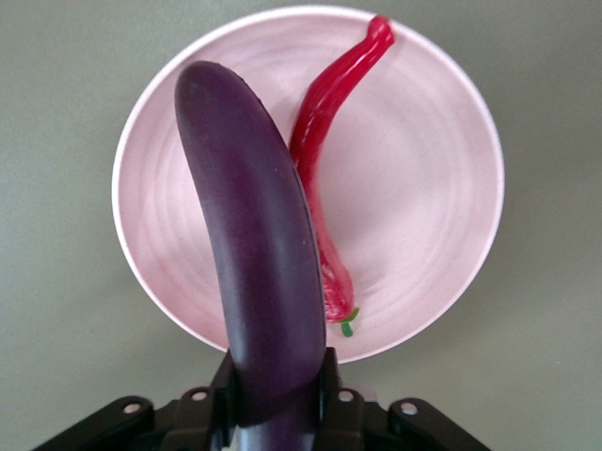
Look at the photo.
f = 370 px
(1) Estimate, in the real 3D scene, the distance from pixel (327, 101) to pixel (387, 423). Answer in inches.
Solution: ~5.4 in
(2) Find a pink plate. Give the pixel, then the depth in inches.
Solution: (423, 188), 7.8 in
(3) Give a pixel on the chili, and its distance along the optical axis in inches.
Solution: (312, 132), 7.0 in
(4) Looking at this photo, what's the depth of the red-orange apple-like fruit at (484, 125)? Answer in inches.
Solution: I don't see any red-orange apple-like fruit in this image.
